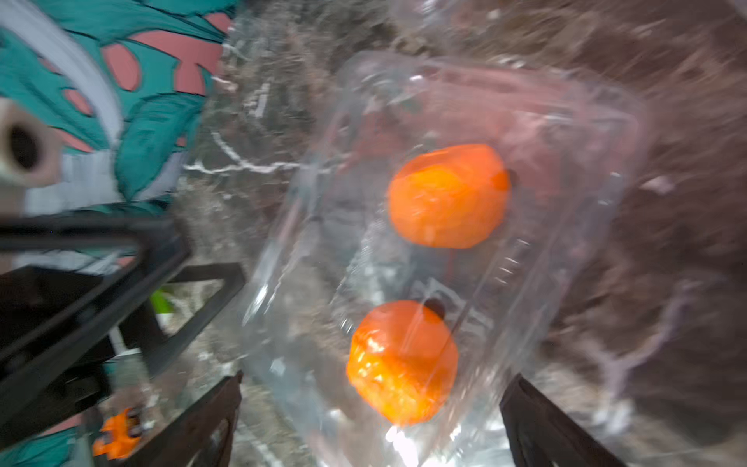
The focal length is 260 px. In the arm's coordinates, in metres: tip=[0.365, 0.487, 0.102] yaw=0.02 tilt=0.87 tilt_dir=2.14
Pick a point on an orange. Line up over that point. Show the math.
Orange: pixel (403, 360)
Spot straight below the gripper: (410, 371)
Gap right in the image ≈ -0.004 m
Gap up in the image ≈ 0.003 m
Image right, in the arm's axes = (cos(yaw), sin(yaw)) = (cos(0.02), sin(0.02)) = (1.000, 0.020)
Image up, in the arm's axes = (-sin(yaw), cos(yaw)) = (-0.020, 1.000)
Move = gap right * image right + gap up * image up = -0.004 * (1.000, 0.020) + 0.003 * (-0.020, 1.000) = (-0.004, 0.003) m
Target = tip + move = (0.365, 0.487) + (-0.004, 0.003) = (0.361, 0.490) m
Length of the move = sqrt((-0.004)^2 + 0.003^2) = 0.005 m
Lined up already (within 0.02 m)? 0.005 < 0.02, so yes
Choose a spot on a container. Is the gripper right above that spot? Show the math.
Container: pixel (338, 265)
Spot straight below the gripper: (410, 371)
Gap right in the image ≈ -0.076 m
Gap up in the image ≈ 0.058 m
Image right, in the arm's axes = (cos(yaw), sin(yaw)) = (cos(0.02), sin(0.02)) = (1.000, 0.020)
Image up, in the arm's axes = (-sin(yaw), cos(yaw)) = (-0.020, 1.000)
Move = gap right * image right + gap up * image up = -0.076 * (1.000, 0.020) + 0.058 * (-0.020, 1.000) = (-0.077, 0.056) m
Target = tip + move = (0.365, 0.487) + (-0.077, 0.056) = (0.288, 0.543) m
Length of the move = sqrt((-0.077)^2 + 0.056^2) = 0.095 m
Lined up (within 0.02 m)? 0.095 >= 0.02, so no
